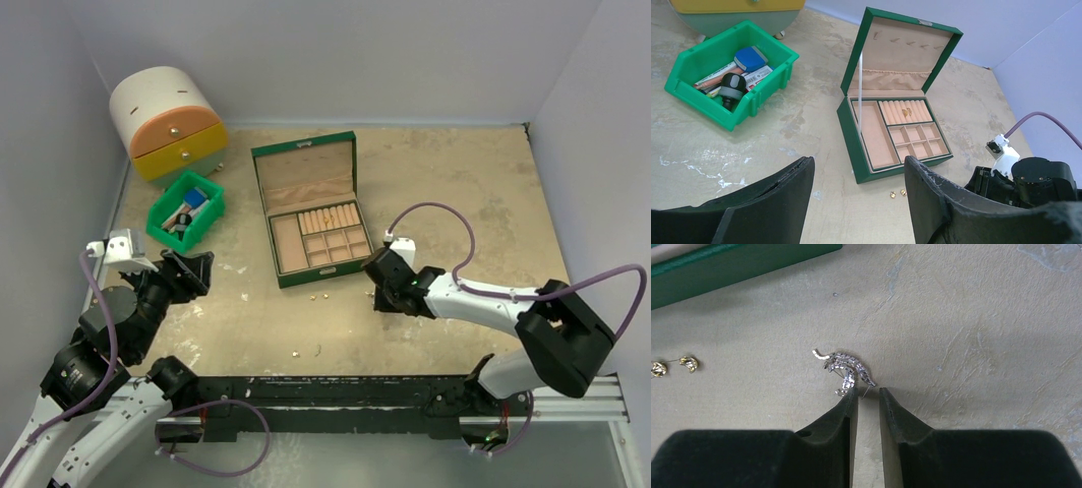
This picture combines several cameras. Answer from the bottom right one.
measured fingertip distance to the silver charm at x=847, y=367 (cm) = 2
